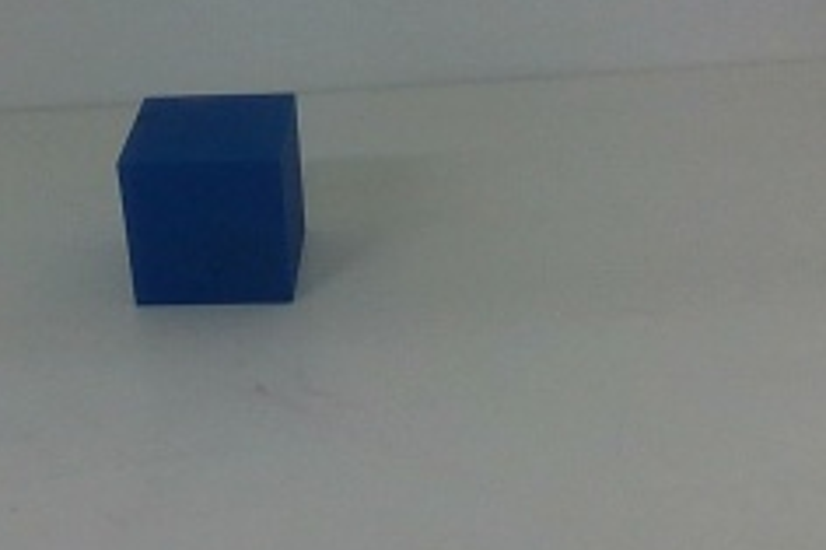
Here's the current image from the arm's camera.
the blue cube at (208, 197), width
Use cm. 5.5 centimeters.
